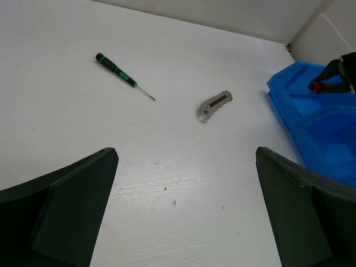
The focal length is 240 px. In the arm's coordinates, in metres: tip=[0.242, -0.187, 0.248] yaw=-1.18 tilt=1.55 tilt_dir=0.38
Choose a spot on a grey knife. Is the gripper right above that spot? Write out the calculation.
Grey knife: pixel (216, 104)
Where the gripper would land: (122, 235)
Gap right in the image: about 0.154 m
Gap up in the image: about 0.286 m
Image right, in the arm's axes = (cos(yaw), sin(yaw)) = (cos(-1.18), sin(-1.18)) = (0.381, -0.925)
Image up, in the arm's axes = (-sin(yaw), cos(yaw)) = (0.925, 0.381)
Move = gap right * image right + gap up * image up = 0.154 * (0.381, -0.925) + 0.286 * (0.925, 0.381) = (0.323, -0.033) m
Target = tip + move = (0.242, -0.187) + (0.323, -0.033) = (0.565, -0.220) m
Distance to move = sqrt(0.323^2 + (-0.033)^2) = 0.325 m
Lined up (within 0.02 m)? 0.325 >= 0.02, so no
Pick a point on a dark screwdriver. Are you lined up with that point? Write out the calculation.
Dark screwdriver: pixel (117, 68)
Where the gripper would land: (122, 235)
Gap right in the image: about -0.068 m
Gap up in the image: about 0.299 m
Image right, in the arm's axes = (cos(yaw), sin(yaw)) = (cos(-1.18), sin(-1.18)) = (0.381, -0.925)
Image up, in the arm's axes = (-sin(yaw), cos(yaw)) = (0.925, 0.381)
Move = gap right * image right + gap up * image up = -0.068 * (0.381, -0.925) + 0.299 * (0.925, 0.381) = (0.251, 0.177) m
Target = tip + move = (0.242, -0.187) + (0.251, 0.177) = (0.493, -0.010) m
Distance to move = sqrt(0.251^2 + 0.177^2) = 0.307 m
Lined up (within 0.02 m)? 0.307 >= 0.02, so no
